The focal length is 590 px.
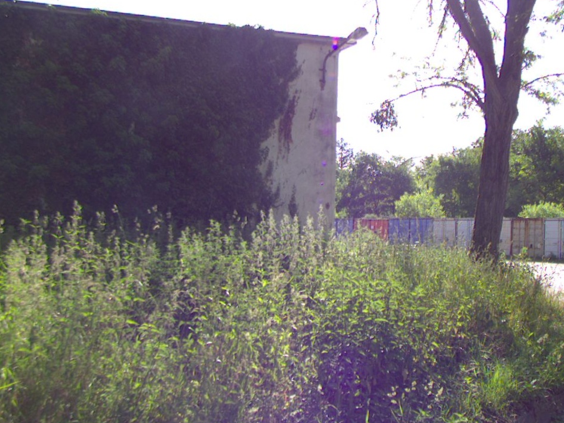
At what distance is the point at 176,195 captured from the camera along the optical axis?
12.0m

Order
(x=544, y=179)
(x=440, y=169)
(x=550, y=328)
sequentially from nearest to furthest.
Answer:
(x=550, y=328)
(x=544, y=179)
(x=440, y=169)

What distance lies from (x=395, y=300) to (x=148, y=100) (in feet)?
25.2

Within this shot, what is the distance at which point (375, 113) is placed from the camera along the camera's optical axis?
11.5 meters

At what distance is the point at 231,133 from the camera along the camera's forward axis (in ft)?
40.7

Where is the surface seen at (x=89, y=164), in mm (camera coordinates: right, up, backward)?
(-3500, 823, -11071)

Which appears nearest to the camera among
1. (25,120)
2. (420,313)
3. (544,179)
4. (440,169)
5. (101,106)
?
(420,313)

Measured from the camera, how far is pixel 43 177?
10732mm

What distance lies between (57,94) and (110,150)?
1255mm

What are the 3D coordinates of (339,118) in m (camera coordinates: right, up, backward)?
(1.42, 2.17, -14.41)

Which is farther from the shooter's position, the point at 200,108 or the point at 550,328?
the point at 200,108

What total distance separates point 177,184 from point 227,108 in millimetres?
1929

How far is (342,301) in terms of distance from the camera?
443 cm

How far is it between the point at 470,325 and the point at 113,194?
7.44 metres

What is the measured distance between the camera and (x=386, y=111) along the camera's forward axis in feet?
37.9

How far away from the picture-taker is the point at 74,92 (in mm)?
10896

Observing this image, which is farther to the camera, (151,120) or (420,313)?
(151,120)

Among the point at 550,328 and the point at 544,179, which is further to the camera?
the point at 544,179

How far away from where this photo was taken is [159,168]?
11597 millimetres

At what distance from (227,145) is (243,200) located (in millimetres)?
1173

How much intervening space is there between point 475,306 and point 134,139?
728 cm

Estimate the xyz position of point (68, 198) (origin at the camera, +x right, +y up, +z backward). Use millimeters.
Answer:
(-3803, 209, -10835)

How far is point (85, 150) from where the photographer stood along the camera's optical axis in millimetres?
11110
